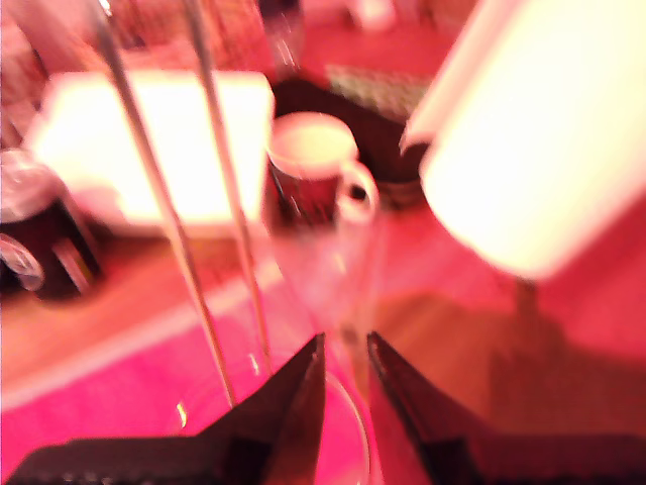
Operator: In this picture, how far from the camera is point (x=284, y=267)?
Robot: It's about 0.420 m away.
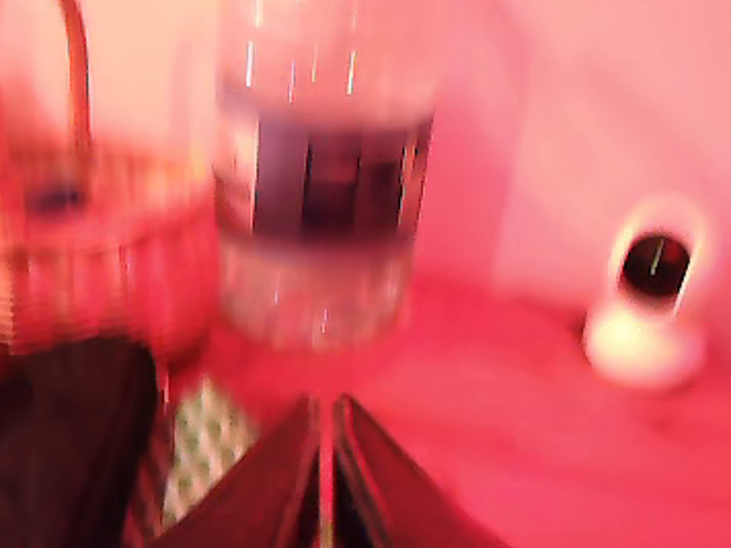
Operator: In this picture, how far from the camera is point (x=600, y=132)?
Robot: It's about 0.687 m away.
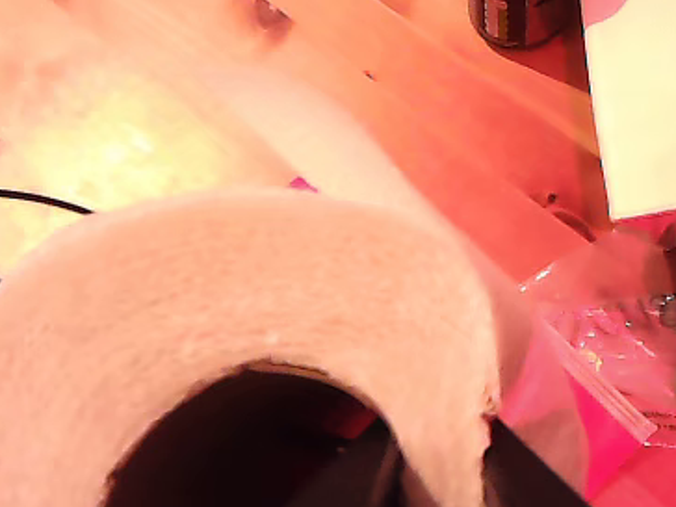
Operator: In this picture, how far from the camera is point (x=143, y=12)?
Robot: It's about 0.598 m away.
